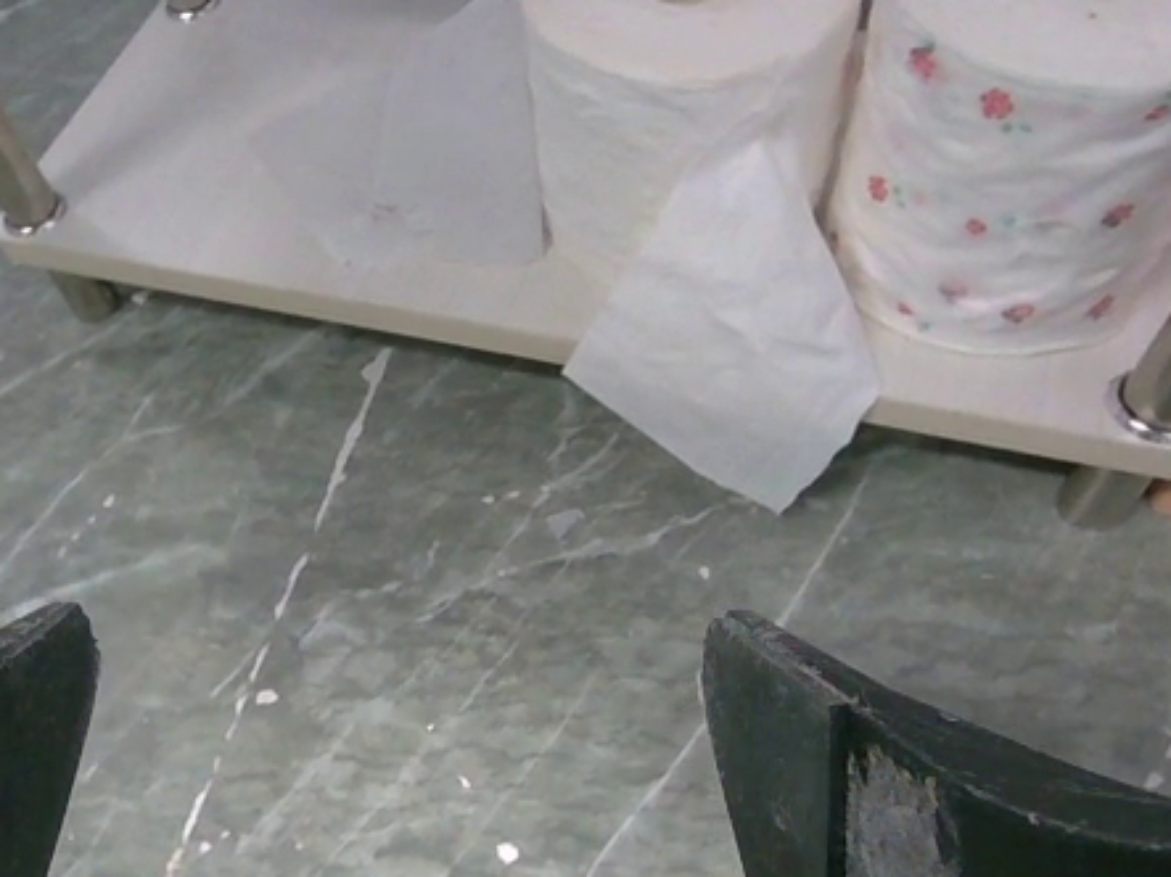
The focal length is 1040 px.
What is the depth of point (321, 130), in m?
0.413
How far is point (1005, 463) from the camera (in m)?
0.406
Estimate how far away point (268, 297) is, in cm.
44.0
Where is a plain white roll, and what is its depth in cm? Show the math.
Pixel: (691, 9)
Edge pixels: (531, 93), (846, 57)
Size in pixels = sqrt((846 - 531)^2 + (93 - 57)^2) = 317 px
Physical size: about 10.0 cm
Distance = focal length * physical size / size in pixels = 1040 * 10.0 / 317 = 32.8 cm
